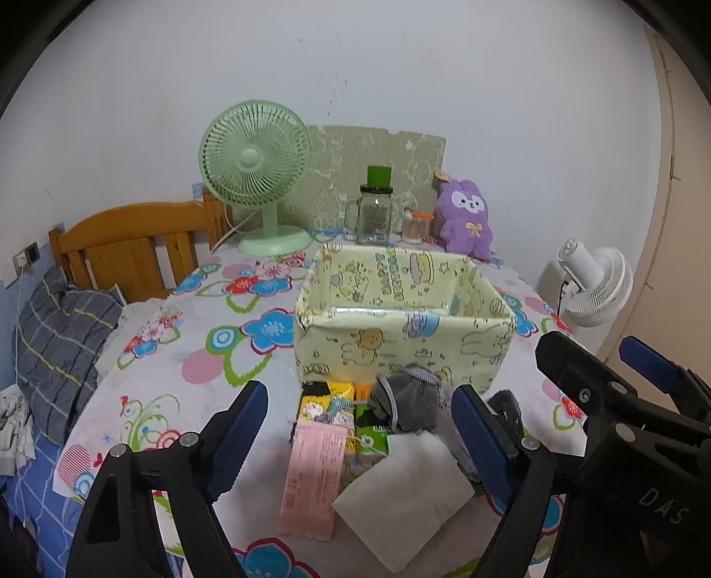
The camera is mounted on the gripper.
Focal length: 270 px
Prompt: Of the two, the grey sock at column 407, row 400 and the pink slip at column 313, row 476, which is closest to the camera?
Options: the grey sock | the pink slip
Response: the pink slip

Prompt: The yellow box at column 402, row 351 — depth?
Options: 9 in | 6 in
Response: 9 in

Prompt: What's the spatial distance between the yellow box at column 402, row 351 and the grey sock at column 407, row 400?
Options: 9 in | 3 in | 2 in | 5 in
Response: 2 in

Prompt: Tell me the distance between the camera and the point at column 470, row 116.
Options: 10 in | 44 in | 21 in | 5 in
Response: 21 in

